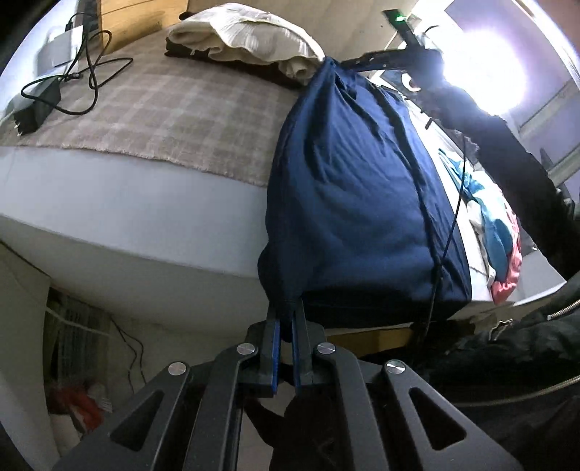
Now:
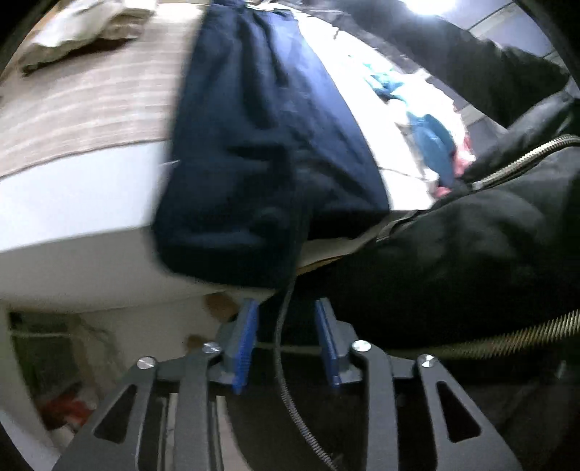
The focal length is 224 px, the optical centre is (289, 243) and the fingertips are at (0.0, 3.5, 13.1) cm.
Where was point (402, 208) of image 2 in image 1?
[474, 299]
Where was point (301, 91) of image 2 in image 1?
[431, 195]
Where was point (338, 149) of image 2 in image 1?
[452, 250]
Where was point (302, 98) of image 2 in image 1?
[433, 202]
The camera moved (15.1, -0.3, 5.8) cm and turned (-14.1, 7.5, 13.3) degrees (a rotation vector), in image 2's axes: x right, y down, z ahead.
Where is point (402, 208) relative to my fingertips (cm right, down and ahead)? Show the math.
Same point in image 1: (474, 299)
Lens distortion: too large to triangulate
Depth ~ 31.0 cm
Right of the camera ~ 17.4 cm
Down from the camera ~ -5.5 cm
Offset = (right, down, depth) - fingertips = (17.4, -5.5, 31.0) - (0.0, 3.5, 13.1) = (17.4, -9.0, 17.9) cm
Between the fingers? no
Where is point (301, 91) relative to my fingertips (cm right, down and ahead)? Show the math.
Same point in image 1: (431, 195)
Lens distortion: too large to triangulate
Depth ~ 25.2 cm
Right of the camera ~ 1.7 cm
Down from the camera ~ -20.5 cm
Offset = (right, down, depth) - fingertips = (1.7, -20.5, 25.2) - (0.0, 3.5, 13.1) = (1.7, -24.0, 12.1) cm
Between the fingers? no
